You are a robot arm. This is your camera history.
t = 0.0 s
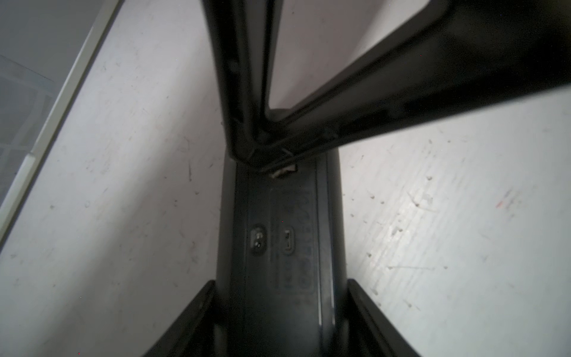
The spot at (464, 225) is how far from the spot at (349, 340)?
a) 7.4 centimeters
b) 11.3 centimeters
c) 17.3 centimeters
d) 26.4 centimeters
a)
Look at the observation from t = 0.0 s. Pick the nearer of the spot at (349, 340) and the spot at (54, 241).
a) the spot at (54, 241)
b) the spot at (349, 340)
b)
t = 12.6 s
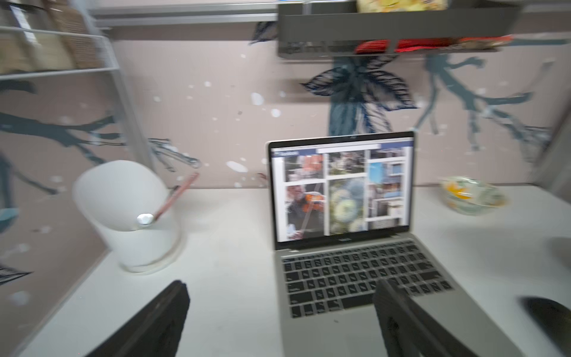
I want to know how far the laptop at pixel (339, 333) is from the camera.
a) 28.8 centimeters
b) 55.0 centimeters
a)
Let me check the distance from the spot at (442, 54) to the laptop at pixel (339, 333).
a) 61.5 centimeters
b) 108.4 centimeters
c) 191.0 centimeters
a)
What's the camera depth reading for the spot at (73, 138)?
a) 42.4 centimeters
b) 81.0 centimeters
a)
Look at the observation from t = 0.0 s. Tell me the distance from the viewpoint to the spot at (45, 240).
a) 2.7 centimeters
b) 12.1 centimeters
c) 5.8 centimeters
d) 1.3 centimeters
b)
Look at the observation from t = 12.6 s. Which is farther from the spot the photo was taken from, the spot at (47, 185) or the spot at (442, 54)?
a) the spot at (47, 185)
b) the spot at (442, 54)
b)
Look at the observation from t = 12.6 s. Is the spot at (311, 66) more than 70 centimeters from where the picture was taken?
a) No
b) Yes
a)
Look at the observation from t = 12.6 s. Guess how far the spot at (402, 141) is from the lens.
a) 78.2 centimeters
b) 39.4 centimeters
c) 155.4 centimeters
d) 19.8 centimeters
b)
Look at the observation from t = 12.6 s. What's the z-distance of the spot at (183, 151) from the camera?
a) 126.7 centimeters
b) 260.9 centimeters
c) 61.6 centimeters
c)
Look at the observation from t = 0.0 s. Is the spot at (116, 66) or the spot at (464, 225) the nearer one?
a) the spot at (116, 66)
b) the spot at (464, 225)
b)
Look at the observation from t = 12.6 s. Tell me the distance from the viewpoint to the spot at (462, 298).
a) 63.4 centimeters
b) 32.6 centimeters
b)
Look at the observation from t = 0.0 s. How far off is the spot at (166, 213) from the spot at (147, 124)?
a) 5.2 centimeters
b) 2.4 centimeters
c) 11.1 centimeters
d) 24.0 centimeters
a)
